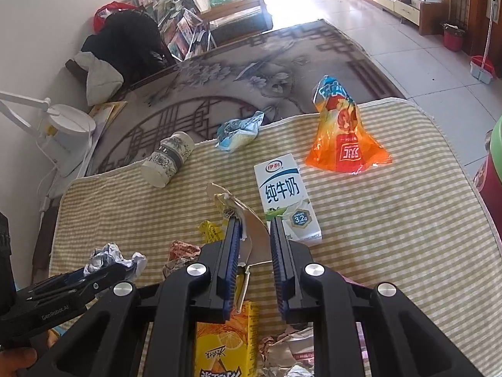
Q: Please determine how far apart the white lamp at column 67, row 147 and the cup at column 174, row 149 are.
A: about 41.2 centimetres
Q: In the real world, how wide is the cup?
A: about 4.8 centimetres
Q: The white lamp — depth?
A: about 50.6 centimetres
